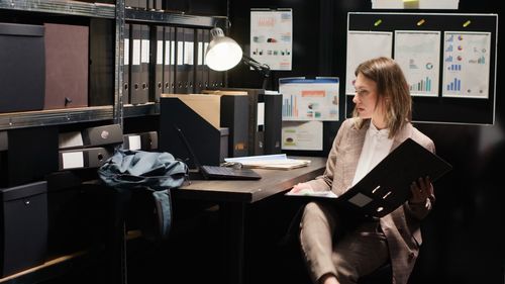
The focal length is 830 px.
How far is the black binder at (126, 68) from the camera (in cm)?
349.2
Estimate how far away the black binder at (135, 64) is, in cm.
354.1
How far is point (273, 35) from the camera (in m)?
4.340
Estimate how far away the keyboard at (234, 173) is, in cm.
334.0
